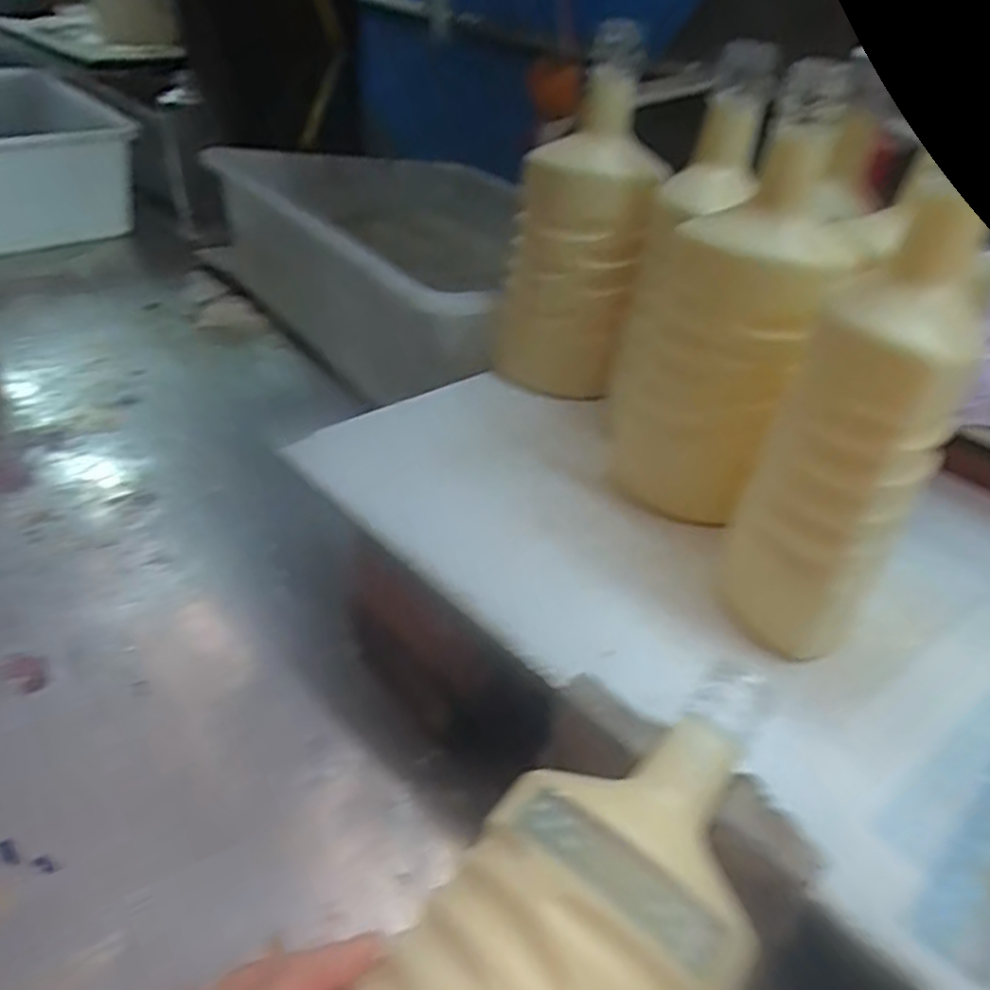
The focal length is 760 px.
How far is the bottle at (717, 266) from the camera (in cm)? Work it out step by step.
Edge pixels: (849, 65), (632, 500)
True span ≈ 28.6 cm
Apparent span = √((849 - 632)² + (500 - 65)²) = 486 px
Distance = focal length · true span / apparent span = 760 · 28.6 / 486 = 44.7 cm
